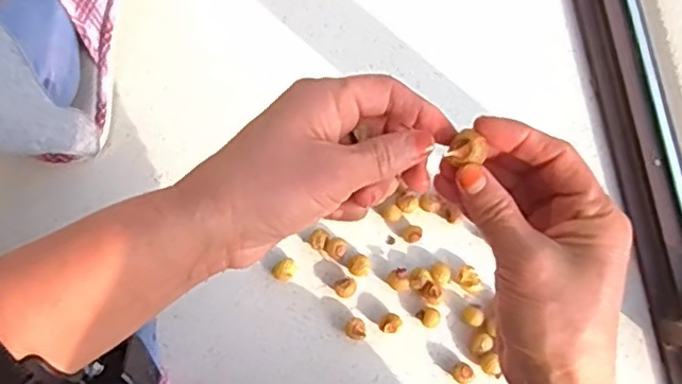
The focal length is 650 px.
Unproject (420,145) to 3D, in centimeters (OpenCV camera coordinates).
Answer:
(3.9, -2.3, 31.6)

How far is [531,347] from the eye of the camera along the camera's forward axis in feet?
0.94

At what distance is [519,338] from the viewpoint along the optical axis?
0.957 ft

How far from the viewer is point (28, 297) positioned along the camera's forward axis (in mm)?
271

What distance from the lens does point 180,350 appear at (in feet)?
1.90

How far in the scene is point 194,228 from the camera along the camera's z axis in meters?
0.28

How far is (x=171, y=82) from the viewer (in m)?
0.64

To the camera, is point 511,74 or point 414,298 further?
point 511,74

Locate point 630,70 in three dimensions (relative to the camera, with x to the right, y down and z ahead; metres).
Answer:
(0.276, -0.116, 0.617)

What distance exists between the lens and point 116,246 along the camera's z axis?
0.897ft

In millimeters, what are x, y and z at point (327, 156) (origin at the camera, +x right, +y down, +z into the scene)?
(-6, -16, 293)

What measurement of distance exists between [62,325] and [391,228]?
1.187ft

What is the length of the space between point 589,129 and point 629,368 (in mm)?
221

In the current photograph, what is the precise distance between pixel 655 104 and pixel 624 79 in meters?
0.04

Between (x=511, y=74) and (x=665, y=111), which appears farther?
(x=511, y=74)

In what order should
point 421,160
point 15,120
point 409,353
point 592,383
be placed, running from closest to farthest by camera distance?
point 592,383 < point 421,160 < point 15,120 < point 409,353

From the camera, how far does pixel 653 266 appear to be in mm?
575

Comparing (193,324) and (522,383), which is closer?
(522,383)

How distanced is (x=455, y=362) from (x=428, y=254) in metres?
0.10

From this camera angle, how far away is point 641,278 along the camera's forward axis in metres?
0.58

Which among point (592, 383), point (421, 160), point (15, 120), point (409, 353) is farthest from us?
point (409, 353)

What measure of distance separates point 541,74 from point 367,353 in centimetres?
32.6

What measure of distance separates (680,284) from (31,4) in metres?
0.61
